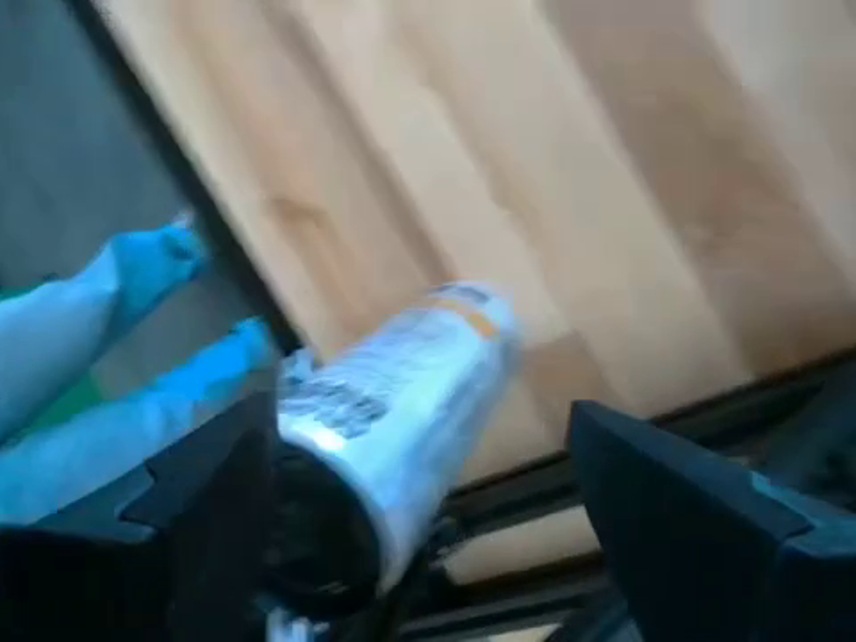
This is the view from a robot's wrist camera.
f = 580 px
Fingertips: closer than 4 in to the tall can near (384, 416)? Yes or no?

Yes.

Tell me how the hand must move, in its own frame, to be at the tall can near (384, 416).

Left: 0.4 in, down: 0.8 in and forward: 1.5 in.

